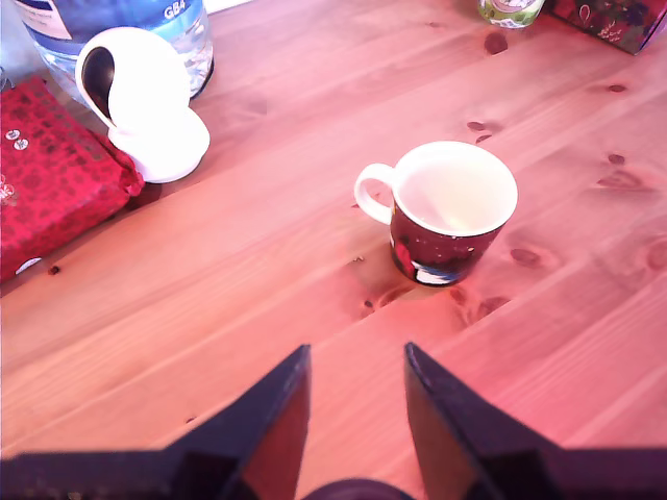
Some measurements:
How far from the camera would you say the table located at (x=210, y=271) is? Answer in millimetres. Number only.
363
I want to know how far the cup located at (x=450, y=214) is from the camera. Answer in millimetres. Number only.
377
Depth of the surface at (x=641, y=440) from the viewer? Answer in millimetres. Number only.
298
